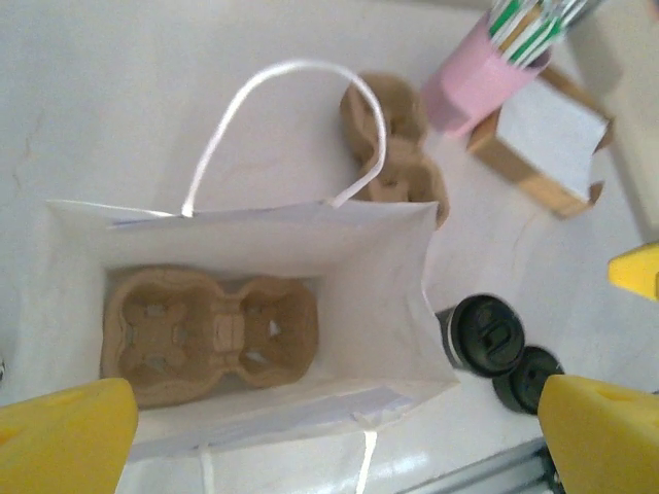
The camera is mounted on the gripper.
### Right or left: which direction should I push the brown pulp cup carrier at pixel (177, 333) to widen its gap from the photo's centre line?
Left

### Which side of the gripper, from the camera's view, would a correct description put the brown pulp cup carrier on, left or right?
Left

